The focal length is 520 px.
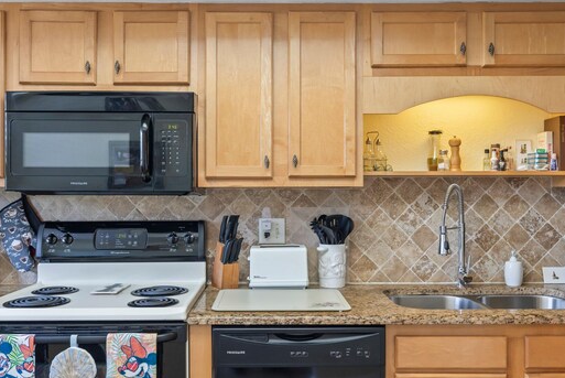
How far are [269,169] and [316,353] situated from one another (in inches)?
30.3

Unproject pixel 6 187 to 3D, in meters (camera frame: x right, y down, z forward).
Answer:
(-1.13, 0.00, 2.10)

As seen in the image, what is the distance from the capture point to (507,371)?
6.17 ft

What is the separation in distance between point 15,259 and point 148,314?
3.27ft

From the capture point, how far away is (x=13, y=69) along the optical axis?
85.3 inches

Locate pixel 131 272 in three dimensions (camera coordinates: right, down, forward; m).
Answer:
(-0.70, 0.39, 2.40)

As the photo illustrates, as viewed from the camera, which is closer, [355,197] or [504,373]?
[504,373]

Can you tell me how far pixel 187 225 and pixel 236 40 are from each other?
87 cm

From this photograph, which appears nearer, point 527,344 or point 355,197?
point 527,344

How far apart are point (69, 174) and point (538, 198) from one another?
214cm

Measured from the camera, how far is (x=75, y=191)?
6.94 ft

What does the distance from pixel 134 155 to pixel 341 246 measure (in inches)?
39.0

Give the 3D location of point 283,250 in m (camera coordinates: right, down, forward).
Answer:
(0.00, 0.27, 2.31)

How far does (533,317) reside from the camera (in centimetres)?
186

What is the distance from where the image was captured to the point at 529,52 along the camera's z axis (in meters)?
2.20

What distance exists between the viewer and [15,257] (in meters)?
2.42

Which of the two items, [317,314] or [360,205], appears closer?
[317,314]

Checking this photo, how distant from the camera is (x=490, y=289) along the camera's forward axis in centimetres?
240

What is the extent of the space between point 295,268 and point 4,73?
149cm

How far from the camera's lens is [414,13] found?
221 centimetres

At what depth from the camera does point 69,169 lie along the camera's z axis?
212cm
